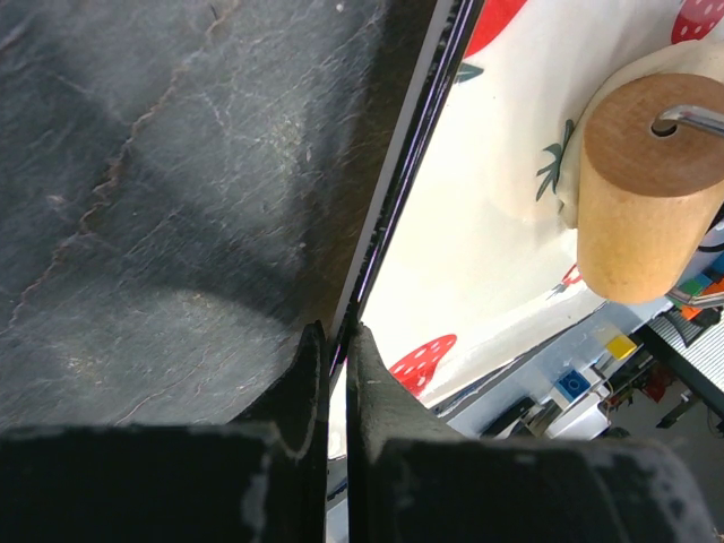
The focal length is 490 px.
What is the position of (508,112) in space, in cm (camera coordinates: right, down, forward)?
(3.8, -4.2, 13.0)

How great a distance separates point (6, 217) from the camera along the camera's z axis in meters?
0.072

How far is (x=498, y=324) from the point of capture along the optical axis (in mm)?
273

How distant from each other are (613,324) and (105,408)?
1.956 feet

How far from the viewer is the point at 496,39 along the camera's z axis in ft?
0.348

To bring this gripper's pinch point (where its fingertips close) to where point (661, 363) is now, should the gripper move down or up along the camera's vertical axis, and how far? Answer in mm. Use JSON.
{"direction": "down", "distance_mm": 682}

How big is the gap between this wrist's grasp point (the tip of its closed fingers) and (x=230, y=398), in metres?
0.044

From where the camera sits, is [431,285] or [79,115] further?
[431,285]

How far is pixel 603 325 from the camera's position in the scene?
1.810ft

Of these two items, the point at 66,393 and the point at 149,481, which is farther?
the point at 66,393

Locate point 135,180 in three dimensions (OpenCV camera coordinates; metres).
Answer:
(-0.038, -0.015, 0.081)

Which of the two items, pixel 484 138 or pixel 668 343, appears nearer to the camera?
pixel 484 138

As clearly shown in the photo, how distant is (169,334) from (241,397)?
0.055m

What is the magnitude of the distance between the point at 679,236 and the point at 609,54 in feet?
0.195

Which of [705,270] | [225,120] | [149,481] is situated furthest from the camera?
[705,270]

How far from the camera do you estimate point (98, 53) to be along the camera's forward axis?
0.064 m

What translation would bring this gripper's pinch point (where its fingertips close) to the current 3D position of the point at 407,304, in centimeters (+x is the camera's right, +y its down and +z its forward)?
(2.4, -0.7, 3.3)

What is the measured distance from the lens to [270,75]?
82 millimetres

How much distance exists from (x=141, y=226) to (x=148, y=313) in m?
0.026

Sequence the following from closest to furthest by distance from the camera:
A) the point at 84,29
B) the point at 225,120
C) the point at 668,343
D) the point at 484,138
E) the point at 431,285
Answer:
the point at 84,29 < the point at 225,120 < the point at 484,138 < the point at 431,285 < the point at 668,343

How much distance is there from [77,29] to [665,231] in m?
0.158

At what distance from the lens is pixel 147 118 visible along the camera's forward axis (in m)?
0.075

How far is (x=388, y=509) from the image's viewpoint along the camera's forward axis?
0.033 m

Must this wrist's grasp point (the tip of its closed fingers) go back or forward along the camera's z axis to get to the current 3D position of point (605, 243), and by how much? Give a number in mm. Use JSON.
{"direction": "forward", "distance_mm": 20}

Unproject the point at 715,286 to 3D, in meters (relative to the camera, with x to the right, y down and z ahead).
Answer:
(0.545, 0.024, 0.768)

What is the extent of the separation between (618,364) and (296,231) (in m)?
0.833

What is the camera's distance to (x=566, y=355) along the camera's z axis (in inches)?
21.44
